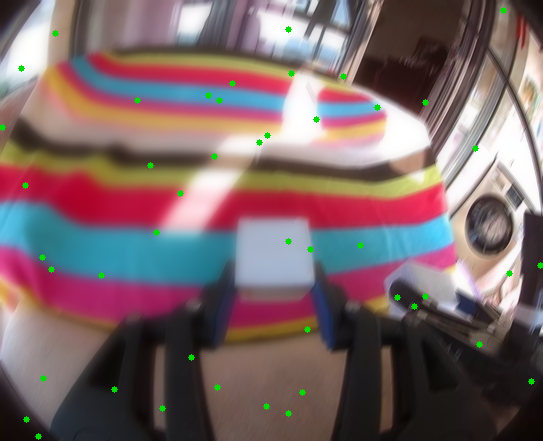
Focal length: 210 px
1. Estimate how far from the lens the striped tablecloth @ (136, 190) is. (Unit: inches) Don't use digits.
nine inches
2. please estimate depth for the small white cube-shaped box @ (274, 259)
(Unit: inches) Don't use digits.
four inches
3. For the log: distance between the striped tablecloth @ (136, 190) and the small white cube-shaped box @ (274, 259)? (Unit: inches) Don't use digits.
eight inches
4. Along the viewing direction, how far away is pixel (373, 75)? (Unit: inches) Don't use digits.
eighty-three inches
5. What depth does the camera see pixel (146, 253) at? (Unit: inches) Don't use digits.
seven inches
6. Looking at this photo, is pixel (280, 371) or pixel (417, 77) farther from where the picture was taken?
pixel (417, 77)
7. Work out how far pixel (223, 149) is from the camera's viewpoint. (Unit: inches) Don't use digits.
thirteen inches
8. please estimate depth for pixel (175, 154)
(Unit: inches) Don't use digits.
eleven inches
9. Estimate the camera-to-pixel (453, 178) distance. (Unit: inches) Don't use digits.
forty-five inches
